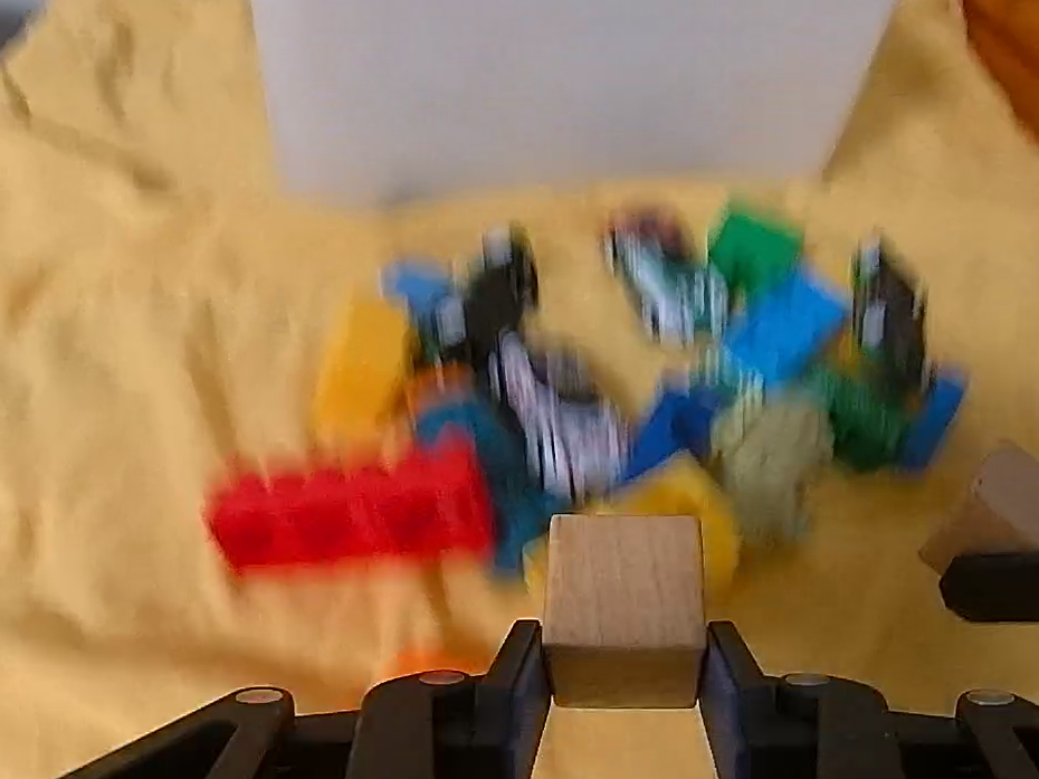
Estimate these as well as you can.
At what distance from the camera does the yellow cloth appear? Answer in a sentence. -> The depth is 20.5 cm.
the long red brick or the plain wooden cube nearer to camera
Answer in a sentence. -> That's the plain wooden cube.
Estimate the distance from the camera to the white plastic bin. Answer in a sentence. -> It's roughly 24.9 cm from the lens.
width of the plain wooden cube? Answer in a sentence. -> I'd estimate 2.7 cm.
